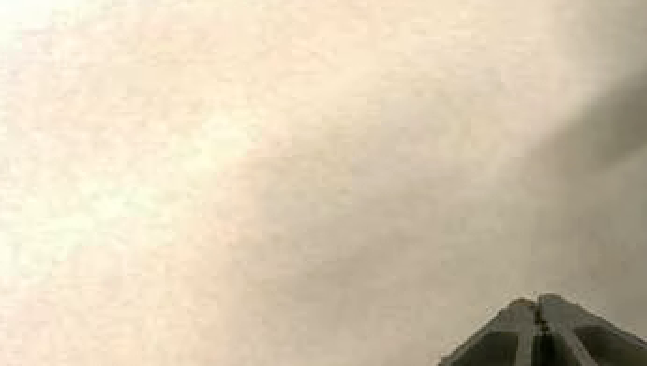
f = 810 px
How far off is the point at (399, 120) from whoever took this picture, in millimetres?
239 millimetres

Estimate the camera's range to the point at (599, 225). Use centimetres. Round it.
24 centimetres

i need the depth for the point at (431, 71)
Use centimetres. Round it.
24 centimetres

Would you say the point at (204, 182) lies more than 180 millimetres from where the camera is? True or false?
True

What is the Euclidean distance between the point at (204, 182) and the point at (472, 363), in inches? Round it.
6 inches

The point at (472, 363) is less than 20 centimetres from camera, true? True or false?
True

